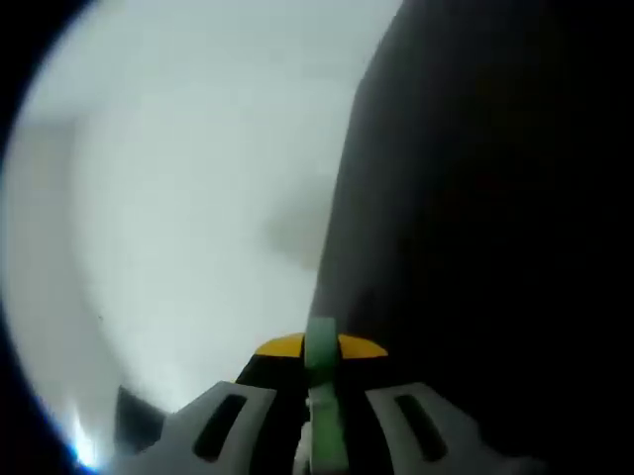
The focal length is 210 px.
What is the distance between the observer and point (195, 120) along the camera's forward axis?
1.743 ft

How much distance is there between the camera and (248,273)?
71.9cm

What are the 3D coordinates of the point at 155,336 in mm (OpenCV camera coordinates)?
(-936, 561, 826)

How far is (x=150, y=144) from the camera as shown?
53.8cm

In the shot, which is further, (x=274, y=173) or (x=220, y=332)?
(x=220, y=332)

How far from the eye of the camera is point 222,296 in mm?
747

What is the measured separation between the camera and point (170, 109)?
0.50m

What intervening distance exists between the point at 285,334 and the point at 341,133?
80.0cm

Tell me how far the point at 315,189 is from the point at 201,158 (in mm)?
399

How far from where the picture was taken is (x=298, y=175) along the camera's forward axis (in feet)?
2.04

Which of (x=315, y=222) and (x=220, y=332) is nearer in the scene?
(x=315, y=222)

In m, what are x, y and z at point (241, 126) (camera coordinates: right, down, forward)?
(-0.242, -0.354, 0.556)

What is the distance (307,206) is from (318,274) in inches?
9.22

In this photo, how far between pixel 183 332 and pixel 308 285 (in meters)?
0.70

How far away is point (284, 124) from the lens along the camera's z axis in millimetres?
564

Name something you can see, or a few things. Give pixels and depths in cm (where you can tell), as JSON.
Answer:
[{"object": "white wall", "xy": [187, 198], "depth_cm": 62.0}, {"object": "black tabletop", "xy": [475, 247]}]

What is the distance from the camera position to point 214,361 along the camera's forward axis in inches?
34.55
